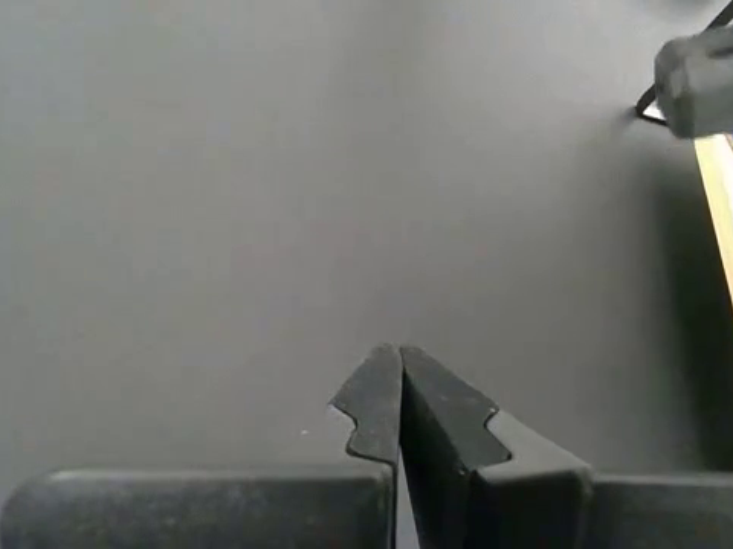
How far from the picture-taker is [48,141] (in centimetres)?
21.4

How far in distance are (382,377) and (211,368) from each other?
0.127 meters

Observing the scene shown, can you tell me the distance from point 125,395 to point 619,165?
296mm

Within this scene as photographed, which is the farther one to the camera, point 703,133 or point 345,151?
point 345,151

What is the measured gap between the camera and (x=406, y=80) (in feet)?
0.943

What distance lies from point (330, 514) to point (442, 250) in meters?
0.215

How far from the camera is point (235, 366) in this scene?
0.640ft

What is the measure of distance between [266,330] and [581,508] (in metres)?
0.178

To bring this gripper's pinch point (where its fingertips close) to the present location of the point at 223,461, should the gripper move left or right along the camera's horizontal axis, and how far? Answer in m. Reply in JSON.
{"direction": "left", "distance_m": 0.061}

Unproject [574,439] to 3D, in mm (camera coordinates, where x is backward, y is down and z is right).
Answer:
(-220, 74, 93)

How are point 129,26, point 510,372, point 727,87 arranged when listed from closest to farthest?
point 727,87, point 510,372, point 129,26

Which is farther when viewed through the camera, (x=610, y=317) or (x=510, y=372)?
(x=610, y=317)

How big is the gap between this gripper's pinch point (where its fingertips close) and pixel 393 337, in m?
0.109

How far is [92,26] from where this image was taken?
24.4 cm

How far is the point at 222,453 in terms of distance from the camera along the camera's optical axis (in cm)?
18.1

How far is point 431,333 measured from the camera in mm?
224

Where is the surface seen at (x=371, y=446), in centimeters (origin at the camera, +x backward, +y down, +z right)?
(-6.2, 2.2, 0.1)

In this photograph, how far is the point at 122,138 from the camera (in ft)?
0.734

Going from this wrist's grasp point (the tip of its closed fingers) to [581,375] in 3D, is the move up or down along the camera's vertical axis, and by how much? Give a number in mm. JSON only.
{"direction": "down", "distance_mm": 29}

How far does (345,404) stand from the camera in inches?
2.90

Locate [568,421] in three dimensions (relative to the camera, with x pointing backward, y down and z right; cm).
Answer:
(-22.3, 6.6, 9.1)

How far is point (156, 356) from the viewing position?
18.9 cm

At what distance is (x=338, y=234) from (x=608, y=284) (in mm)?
147

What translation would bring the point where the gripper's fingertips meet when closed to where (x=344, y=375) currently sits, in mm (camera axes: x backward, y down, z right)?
(-96, 23, -18)

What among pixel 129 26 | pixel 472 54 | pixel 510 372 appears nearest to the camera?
pixel 510 372

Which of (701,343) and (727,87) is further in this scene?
(701,343)

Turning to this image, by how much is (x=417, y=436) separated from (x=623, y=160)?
0.949ft
